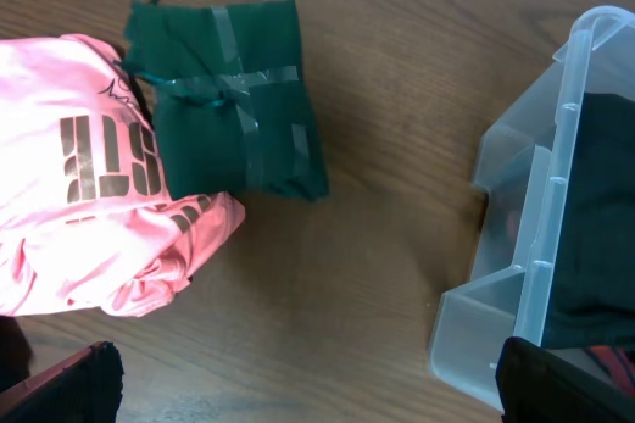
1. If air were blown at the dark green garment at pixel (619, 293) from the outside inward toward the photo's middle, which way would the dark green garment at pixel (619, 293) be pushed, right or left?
left
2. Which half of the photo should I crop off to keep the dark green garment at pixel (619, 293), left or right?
left
